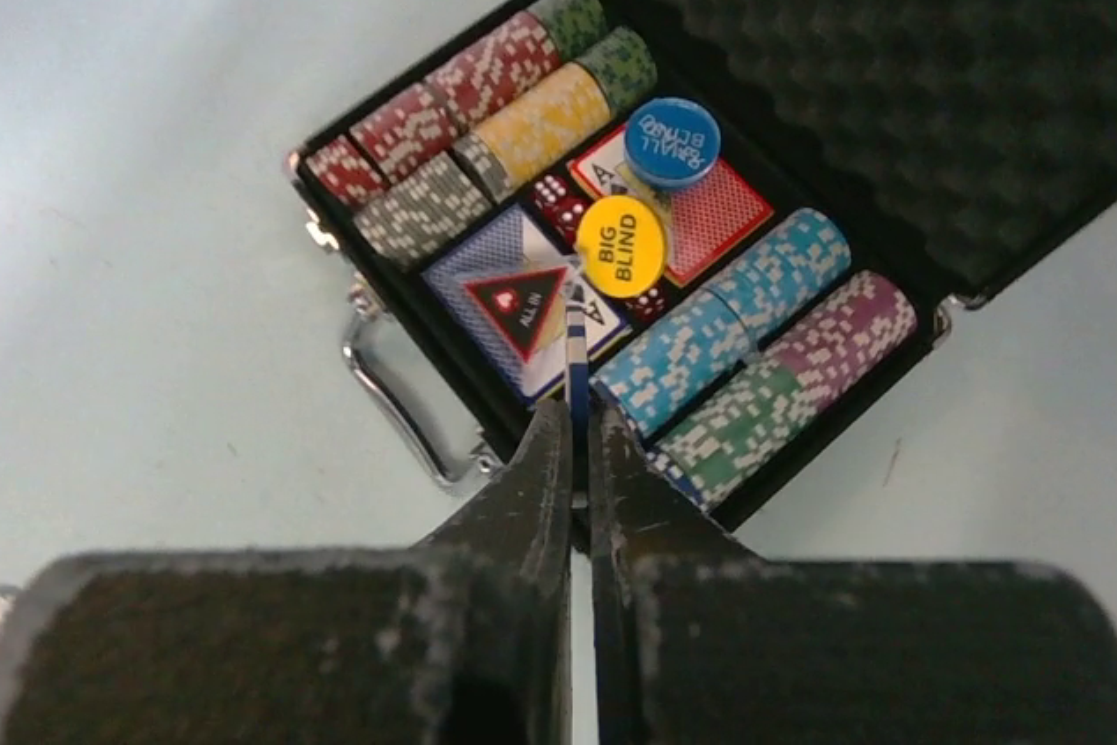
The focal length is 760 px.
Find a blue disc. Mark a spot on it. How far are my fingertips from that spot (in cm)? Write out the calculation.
Where the fingertips would meet: at (583, 412), depth: about 14.9 cm
Blue disc: at (670, 127), depth: about 39.6 cm
Ahead = object depth - fingertip depth = 39.6 - 14.9 = 24.7 cm
Right of the fingertips: about 4.5 cm
Down from the fingertips: about -12.0 cm
Straight-line distance = sqrt(ahead^2 + right^2 + down^2) = sqrt(24.7^2 + 4.5^2 + (-12.0)^2) = 27.8 cm
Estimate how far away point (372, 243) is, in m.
0.379
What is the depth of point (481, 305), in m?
0.373
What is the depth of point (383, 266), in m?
0.378
